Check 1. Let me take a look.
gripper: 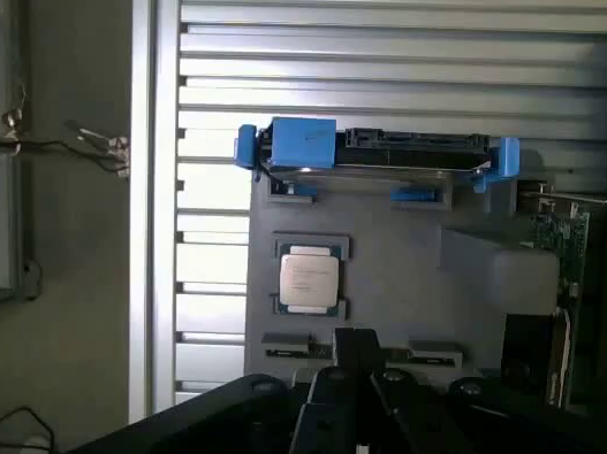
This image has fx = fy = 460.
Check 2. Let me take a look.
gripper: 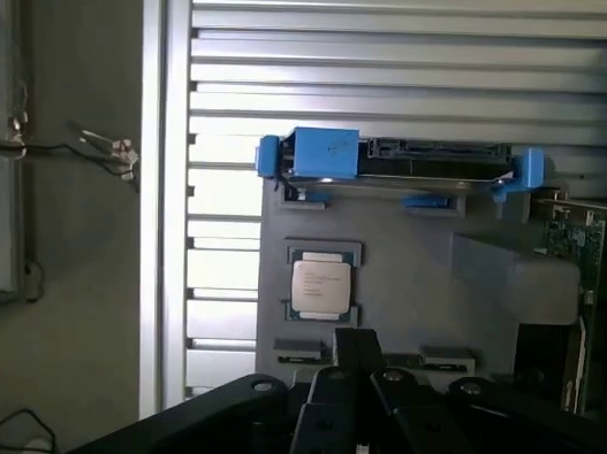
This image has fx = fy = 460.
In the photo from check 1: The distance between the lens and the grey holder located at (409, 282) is 0.339 m.
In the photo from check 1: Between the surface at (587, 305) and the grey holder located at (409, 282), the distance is 0.135 m.
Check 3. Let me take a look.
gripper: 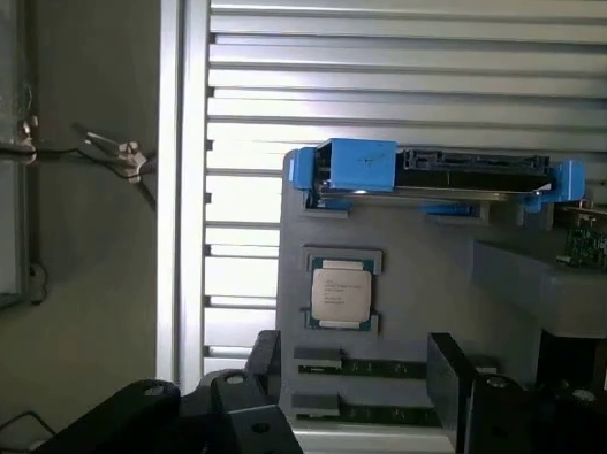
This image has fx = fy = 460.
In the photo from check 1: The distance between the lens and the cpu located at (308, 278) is 0.329 m.
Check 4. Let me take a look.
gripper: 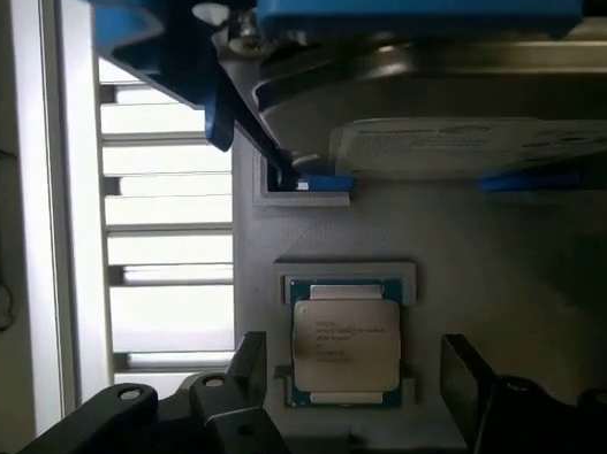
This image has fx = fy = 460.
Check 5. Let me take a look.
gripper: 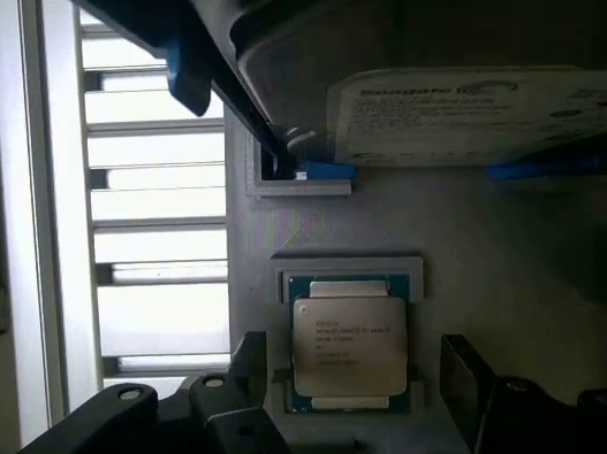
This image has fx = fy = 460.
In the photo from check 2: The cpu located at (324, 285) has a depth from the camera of 0.329 m.
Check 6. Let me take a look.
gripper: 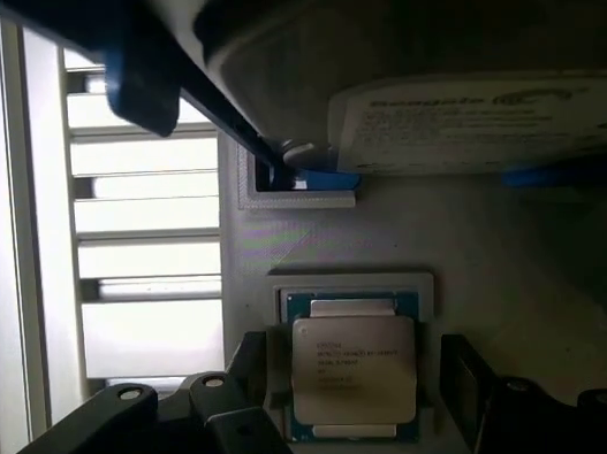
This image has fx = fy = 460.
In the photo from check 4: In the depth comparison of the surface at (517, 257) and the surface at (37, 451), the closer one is the surface at (37, 451).
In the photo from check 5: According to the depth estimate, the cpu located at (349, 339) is 0.167 m from the camera.
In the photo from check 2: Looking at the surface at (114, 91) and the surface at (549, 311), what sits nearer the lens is the surface at (549, 311).
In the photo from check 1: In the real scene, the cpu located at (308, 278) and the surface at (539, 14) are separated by 0.261 m, point to point.
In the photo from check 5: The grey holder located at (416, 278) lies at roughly 0.168 m from the camera.
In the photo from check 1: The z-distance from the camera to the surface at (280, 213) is 0.340 m.
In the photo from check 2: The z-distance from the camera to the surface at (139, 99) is 1.139 m.
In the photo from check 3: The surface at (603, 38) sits 0.322 m from the camera.
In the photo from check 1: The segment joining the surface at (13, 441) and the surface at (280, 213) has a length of 1.336 m.
